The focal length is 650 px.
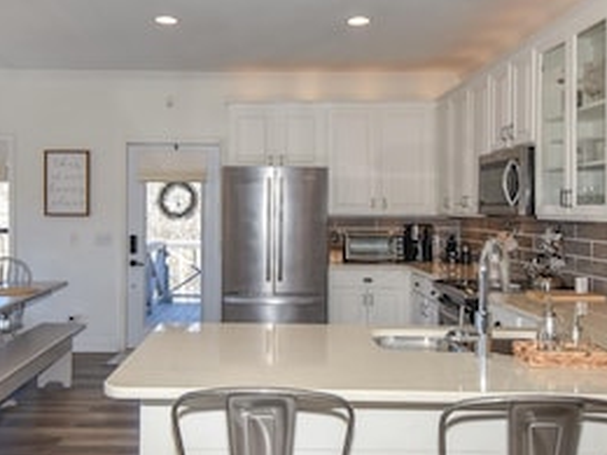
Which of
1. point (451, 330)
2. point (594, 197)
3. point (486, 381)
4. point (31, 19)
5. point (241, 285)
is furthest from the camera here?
point (241, 285)

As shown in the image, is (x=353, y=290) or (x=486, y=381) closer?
(x=486, y=381)

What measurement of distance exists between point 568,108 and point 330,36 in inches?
78.4

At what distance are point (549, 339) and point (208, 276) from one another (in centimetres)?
417

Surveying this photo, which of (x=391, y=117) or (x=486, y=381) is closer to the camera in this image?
(x=486, y=381)

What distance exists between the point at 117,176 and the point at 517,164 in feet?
12.0

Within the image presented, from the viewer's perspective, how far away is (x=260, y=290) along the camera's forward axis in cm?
538

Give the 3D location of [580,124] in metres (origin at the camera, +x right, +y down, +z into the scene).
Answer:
(1.29, -0.49, 3.19)

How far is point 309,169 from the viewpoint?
18.0ft

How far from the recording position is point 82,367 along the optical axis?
17.9 ft

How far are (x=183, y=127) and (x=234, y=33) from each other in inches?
61.9

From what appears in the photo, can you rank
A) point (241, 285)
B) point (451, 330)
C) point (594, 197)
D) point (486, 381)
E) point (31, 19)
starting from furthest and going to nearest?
point (241, 285)
point (31, 19)
point (594, 197)
point (451, 330)
point (486, 381)

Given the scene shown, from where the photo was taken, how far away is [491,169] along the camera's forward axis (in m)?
4.21

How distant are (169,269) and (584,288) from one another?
575cm

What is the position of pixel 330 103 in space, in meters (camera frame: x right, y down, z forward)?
(0.21, -1.09, 5.73)

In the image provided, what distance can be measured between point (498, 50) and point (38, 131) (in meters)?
4.09

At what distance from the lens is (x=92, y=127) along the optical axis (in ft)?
19.6

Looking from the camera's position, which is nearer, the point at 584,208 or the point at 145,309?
the point at 584,208

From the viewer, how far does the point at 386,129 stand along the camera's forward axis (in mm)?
5769

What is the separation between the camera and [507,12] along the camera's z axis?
428 cm

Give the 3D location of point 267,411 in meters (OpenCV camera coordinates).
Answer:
(-0.09, 0.41, 1.46)

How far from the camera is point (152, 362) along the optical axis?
6.46 feet

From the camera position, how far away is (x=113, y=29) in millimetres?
4484
